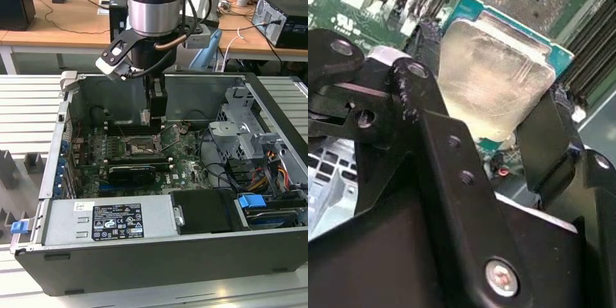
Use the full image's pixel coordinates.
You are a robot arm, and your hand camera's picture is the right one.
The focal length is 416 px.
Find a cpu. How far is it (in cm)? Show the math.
Position in the image: (496, 72)
Edges: (441, 48), (535, 104)
Span in pixels = √((535 − 441)² + (104 − 48)²) = 109 px
Actual span ≈ 4.0 cm
Distance = focal length × actual span ÷ span in pixels = 416 × 4.0 ÷ 109 = 15.3 cm
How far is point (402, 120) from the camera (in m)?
0.098
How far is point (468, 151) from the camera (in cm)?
8.6
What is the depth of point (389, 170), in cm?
9.5
